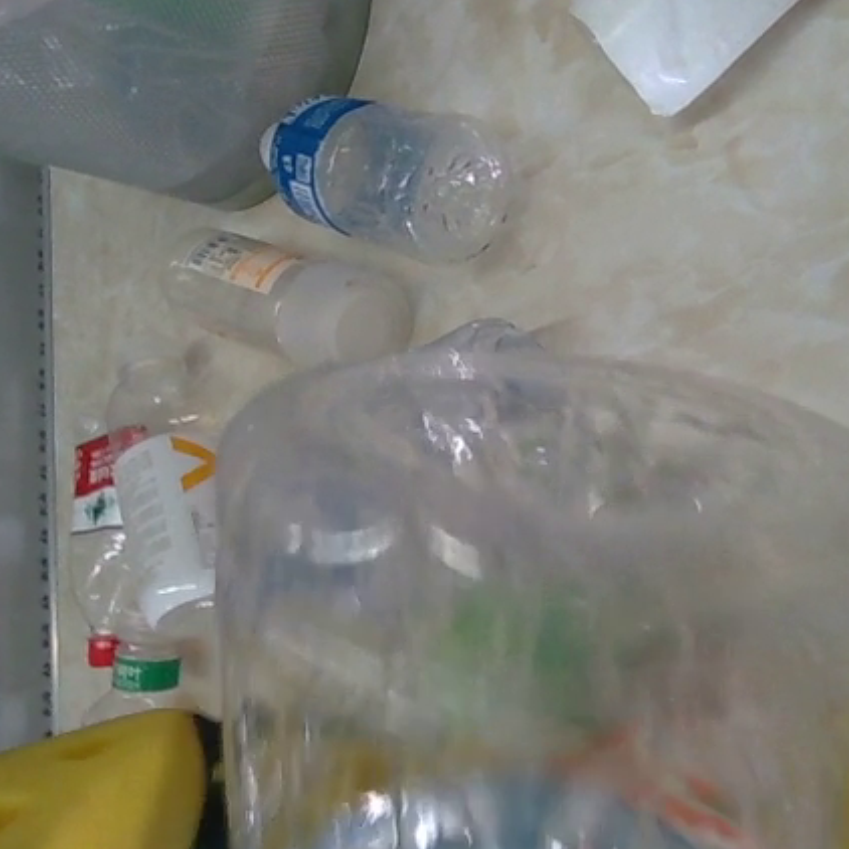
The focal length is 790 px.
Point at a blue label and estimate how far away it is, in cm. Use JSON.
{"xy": [300, 133], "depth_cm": 37.1}
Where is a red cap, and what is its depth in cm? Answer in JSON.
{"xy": [99, 652], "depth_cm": 49.7}
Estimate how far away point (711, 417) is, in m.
0.30
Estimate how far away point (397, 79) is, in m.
0.42
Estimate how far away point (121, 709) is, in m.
0.47
